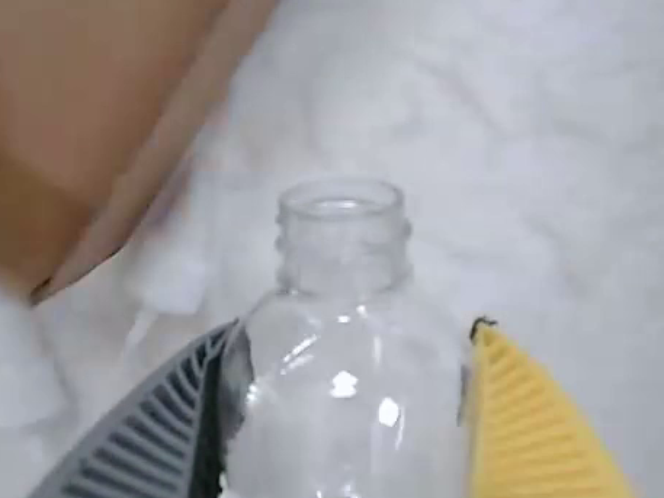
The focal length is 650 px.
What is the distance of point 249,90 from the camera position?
0.19 m

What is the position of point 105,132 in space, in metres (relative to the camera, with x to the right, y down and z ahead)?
(-0.071, -0.037, 0.205)

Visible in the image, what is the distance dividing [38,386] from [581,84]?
0.19 m

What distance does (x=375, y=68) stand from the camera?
0.605ft

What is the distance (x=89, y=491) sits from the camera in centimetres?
8.6

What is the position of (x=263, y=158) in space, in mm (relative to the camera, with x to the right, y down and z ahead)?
(-20, -27, 193)

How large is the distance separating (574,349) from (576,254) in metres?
0.03

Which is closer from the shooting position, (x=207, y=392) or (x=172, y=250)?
(x=207, y=392)

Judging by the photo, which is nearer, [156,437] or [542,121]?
[156,437]

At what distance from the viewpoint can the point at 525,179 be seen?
185 millimetres

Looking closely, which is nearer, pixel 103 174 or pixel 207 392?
pixel 207 392

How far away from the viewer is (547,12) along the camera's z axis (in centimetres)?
17.6

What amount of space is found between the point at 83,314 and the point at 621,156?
166 mm

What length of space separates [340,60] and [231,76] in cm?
3.2

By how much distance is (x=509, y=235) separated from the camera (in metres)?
0.19

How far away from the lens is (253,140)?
0.19m

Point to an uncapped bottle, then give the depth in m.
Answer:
(342, 395), 0.107 m

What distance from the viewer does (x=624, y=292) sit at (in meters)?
0.19
